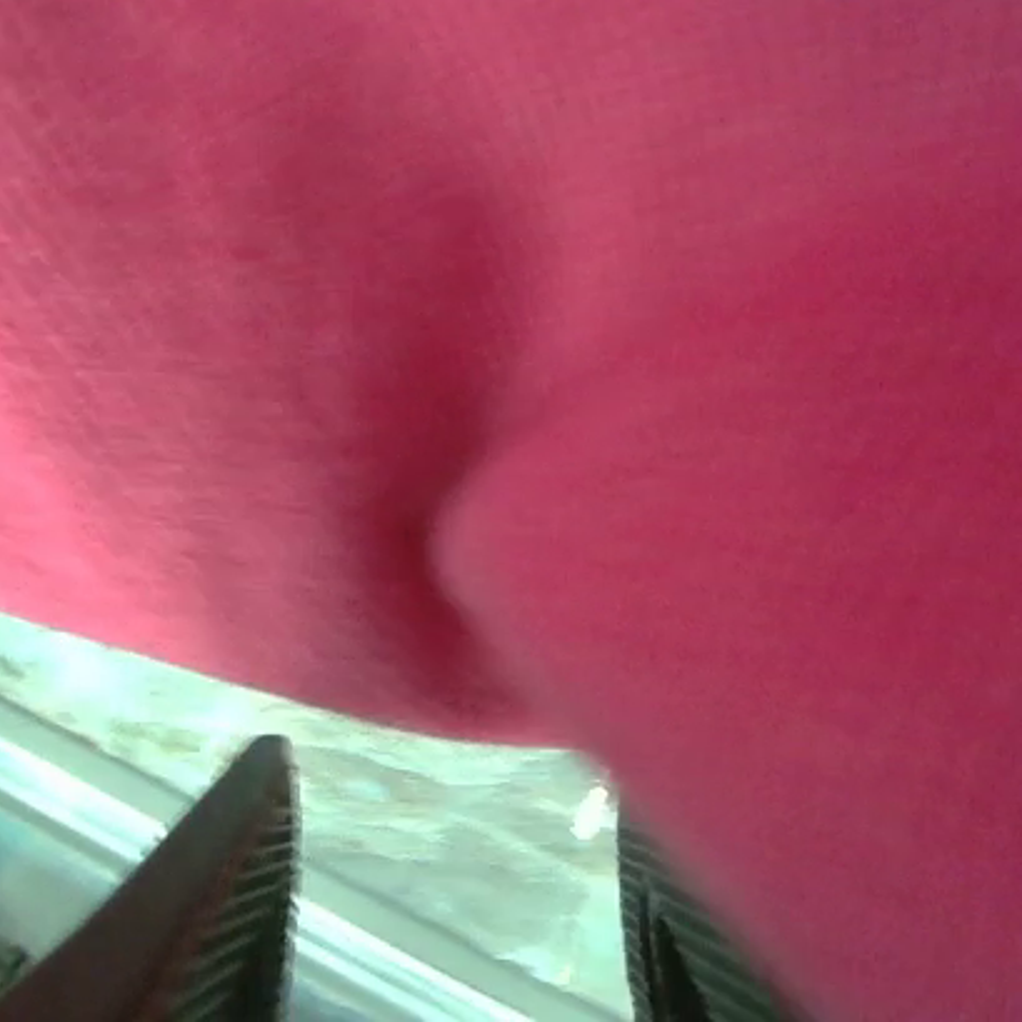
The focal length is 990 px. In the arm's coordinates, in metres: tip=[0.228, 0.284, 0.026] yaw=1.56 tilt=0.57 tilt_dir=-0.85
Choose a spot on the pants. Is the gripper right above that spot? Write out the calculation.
Pants: pixel (453, 148)
Spot straight below the gripper: (536, 623)
Error right in the picture ≈ -0.008 m
Error up in the picture ≈ 0.060 m
Picture right, in the arm's axes = (cos(yaw), sin(yaw)) = (cos(1.56), sin(1.56)) = (0.011, 1.000)
Picture up, in the arm's axes = (-sin(yaw), cos(yaw)) = (-1.000, 0.011)
Move = error right * picture right + error up * picture up = -0.008 * (0.011, 1.000) + 0.060 * (-1.000, 0.011) = (-0.060, -0.007) m
Goal = tip + move = (0.228, 0.284) + (-0.060, -0.007) = (0.168, 0.277) m
Distance to move = sqrt((-0.060)^2 + (-0.007)^2) = 0.060 m
Lined up (within 0.02 m)? 0.060 >= 0.02, so no
